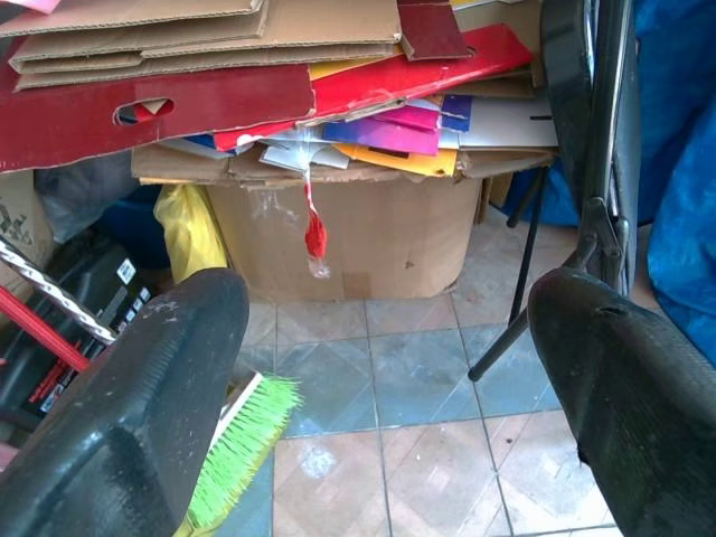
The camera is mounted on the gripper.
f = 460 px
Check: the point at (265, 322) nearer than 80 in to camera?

yes

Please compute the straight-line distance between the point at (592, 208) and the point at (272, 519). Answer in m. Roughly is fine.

0.65 m

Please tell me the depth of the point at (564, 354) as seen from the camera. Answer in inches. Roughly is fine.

3 in

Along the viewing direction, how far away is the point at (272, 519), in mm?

719 mm

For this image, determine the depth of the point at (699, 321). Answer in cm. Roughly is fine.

88 cm

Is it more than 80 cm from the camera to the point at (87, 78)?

no

